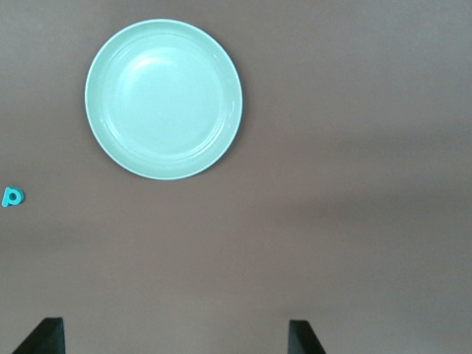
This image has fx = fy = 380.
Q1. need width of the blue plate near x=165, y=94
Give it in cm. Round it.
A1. About 20 centimetres.

